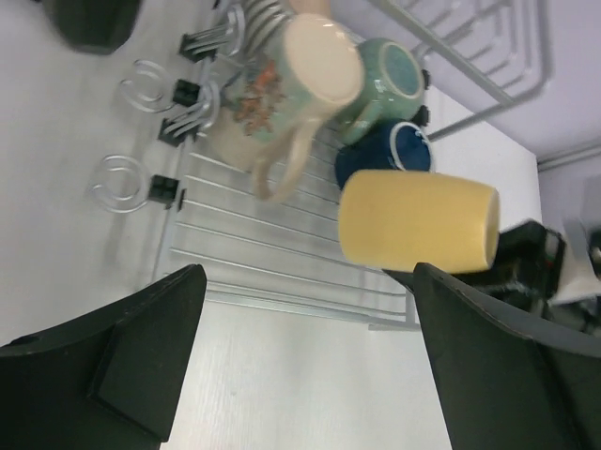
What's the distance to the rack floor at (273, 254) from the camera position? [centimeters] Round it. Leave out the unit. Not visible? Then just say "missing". 43
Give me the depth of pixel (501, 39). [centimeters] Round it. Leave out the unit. 58
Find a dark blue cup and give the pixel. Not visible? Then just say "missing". (401, 154)
